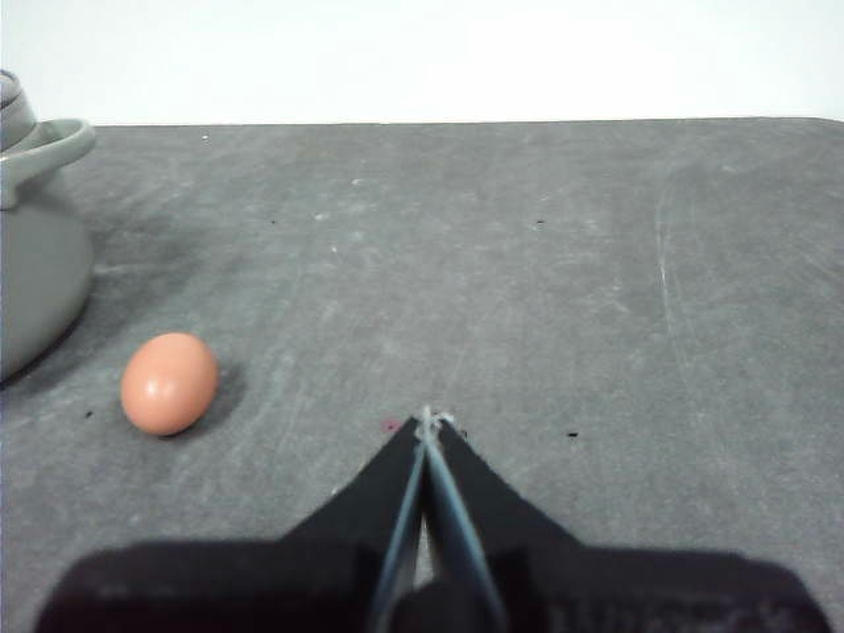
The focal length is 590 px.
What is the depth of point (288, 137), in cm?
68.5
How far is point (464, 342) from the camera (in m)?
0.352
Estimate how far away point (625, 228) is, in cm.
46.8
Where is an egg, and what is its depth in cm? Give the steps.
Position in the image: (168, 385)
Edge pixels: (131, 421), (206, 345)
Apparent size = √((206 - 131)² + (421 - 345)²) = 107 px
Physical size ≈ 4.9 cm
Depth = focal length · physical size / apparent size = 590 · 4.9 / 107 = 27.0 cm
